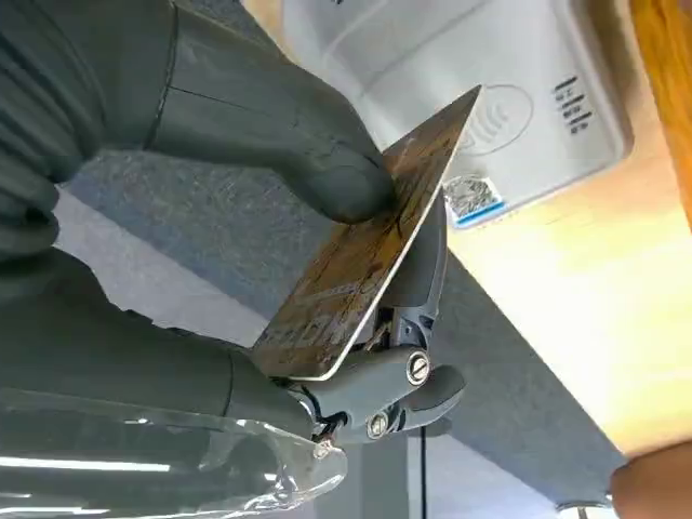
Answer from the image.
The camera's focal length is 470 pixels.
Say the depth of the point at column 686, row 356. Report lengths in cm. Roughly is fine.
about 33 cm

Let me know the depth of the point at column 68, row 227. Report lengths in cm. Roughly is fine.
about 134 cm

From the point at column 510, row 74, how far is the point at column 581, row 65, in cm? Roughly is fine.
about 2 cm

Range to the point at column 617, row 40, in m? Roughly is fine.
about 0.17 m

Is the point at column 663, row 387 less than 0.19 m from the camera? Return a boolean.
false

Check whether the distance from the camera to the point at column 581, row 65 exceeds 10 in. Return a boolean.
false

